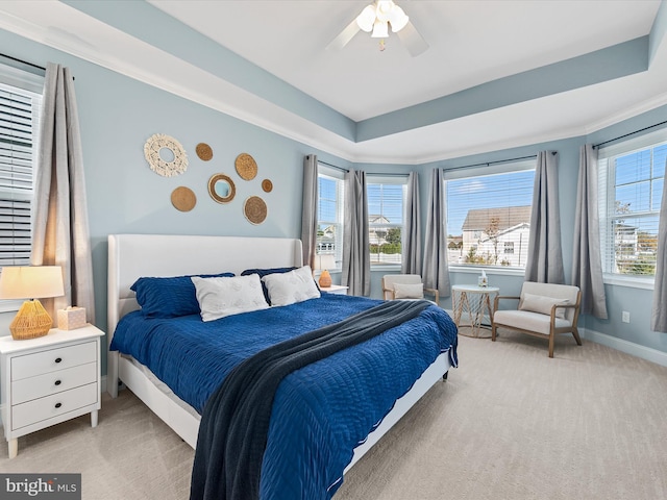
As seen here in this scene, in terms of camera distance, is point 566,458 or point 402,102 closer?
point 566,458

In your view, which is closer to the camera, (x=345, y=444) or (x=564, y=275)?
(x=345, y=444)

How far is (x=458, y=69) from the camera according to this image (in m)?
3.36

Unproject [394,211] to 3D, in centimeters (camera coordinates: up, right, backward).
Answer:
(68, 109, -573)

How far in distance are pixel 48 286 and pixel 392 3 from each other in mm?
2898

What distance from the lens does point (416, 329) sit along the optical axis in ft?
7.48

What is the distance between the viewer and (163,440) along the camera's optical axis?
80.4 inches

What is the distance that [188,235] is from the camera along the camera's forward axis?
318cm

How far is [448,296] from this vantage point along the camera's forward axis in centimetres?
529

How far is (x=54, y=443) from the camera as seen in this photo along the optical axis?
2004mm

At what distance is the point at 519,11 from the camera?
2.55 meters

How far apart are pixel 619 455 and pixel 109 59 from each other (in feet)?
15.1

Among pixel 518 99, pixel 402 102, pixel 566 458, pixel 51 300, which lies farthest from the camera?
pixel 402 102

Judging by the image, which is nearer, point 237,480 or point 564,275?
point 237,480

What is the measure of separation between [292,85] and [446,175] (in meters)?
2.99

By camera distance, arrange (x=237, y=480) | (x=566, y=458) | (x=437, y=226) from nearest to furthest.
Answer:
(x=237, y=480), (x=566, y=458), (x=437, y=226)

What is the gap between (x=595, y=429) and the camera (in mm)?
2197

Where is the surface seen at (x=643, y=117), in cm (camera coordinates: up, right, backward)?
(146, 341, -353)

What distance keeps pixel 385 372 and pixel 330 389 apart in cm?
45

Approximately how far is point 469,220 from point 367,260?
5.98 feet

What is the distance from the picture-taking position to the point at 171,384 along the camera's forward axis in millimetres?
1864

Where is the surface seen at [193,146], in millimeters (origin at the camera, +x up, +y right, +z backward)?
(1062, -1436, -3281)

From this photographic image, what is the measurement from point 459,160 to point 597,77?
2.29 metres
